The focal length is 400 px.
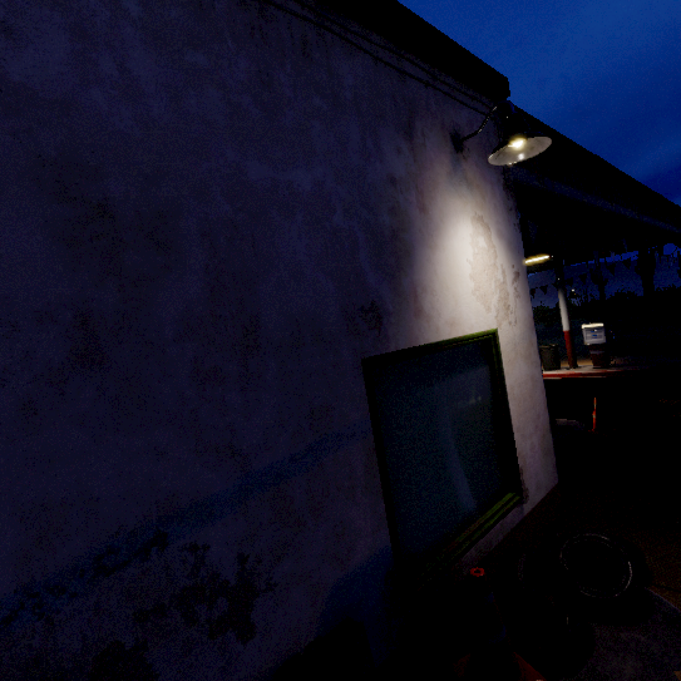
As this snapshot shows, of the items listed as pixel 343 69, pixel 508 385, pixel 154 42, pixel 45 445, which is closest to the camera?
pixel 45 445

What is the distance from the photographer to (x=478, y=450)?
131 inches

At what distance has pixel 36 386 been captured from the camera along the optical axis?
1422 millimetres

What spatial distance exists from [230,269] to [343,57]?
1739mm

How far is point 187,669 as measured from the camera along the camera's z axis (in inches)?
64.7

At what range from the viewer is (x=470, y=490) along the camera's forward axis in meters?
3.20

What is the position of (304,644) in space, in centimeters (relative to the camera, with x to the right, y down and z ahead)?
(-18, 152, 201)

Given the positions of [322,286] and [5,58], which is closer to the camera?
[5,58]

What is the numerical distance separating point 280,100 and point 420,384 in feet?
6.58

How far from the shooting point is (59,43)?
61.9 inches

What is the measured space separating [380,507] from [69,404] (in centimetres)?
176

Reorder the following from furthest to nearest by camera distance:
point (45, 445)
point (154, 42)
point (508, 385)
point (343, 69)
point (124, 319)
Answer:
point (508, 385)
point (343, 69)
point (154, 42)
point (124, 319)
point (45, 445)

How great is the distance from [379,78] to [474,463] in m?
3.03

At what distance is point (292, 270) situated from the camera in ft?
7.19

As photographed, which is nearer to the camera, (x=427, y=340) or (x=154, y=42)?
(x=154, y=42)

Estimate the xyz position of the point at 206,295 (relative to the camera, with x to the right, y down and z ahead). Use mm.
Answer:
(-609, -206, 1857)

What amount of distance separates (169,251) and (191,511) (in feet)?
3.67

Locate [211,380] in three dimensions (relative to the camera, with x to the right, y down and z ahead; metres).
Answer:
(-0.58, 0.18, 1.83)

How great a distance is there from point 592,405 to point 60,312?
11.1 meters

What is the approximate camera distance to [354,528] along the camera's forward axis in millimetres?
2295

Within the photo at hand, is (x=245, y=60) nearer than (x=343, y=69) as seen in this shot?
Yes

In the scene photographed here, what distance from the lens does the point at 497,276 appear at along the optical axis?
374 centimetres

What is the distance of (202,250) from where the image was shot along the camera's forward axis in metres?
1.87
